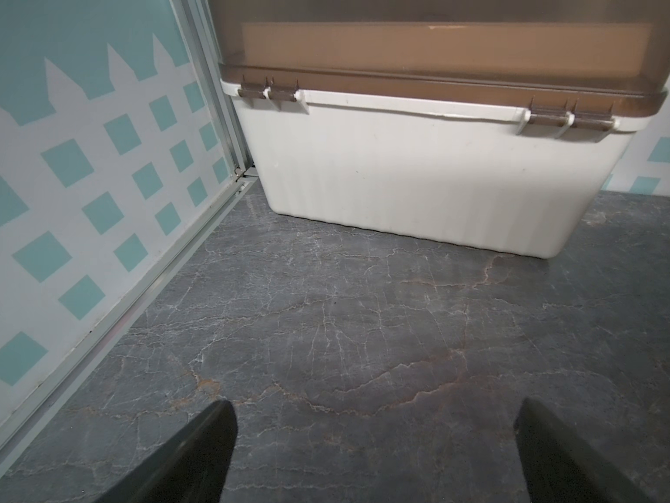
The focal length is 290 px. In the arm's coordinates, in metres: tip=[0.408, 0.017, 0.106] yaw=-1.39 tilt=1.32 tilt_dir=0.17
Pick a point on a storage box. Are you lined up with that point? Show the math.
Storage box: at (426, 180)
Spot straight below the gripper: (370, 494)
Error right in the image: about 0.047 m
Error up in the image: about 0.184 m
Image right, in the arm's axes = (cos(yaw), sin(yaw)) = (cos(-1.39), sin(-1.39)) = (0.180, -0.984)
Image up, in the arm's axes = (-sin(yaw), cos(yaw)) = (0.984, 0.180)
Move = error right * image right + error up * image up = 0.047 * (0.180, -0.984) + 0.184 * (0.984, 0.180) = (0.190, -0.013) m
New position = tip + move = (0.408, 0.017) + (0.190, -0.013) = (0.598, 0.004) m
Distance to move = sqrt(0.190^2 + (-0.013)^2) = 0.190 m
Lined up (within 0.02 m)? 0.190 >= 0.02, so no
